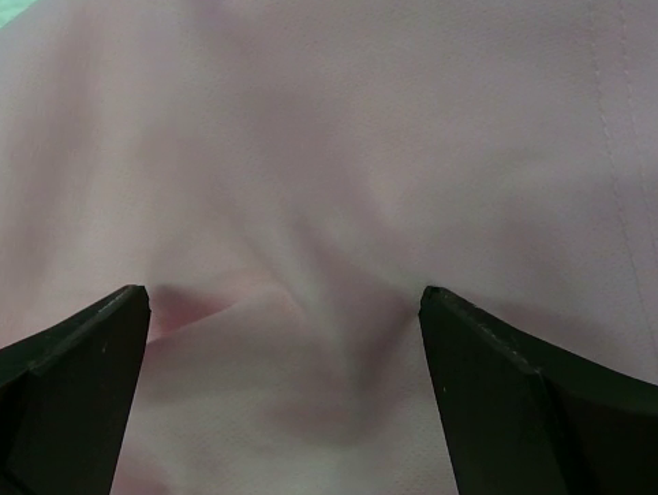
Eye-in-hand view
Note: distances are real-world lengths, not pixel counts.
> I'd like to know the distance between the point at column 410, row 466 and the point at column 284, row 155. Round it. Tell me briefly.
Close to 4 inches.
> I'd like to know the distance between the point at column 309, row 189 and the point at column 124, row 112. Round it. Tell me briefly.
Close to 2 inches.
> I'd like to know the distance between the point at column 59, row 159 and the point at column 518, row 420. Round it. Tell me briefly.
Close to 5 inches.
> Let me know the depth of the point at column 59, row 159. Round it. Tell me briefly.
The depth is 6 inches.
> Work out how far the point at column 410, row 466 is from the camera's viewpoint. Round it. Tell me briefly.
Depth: 6 inches.
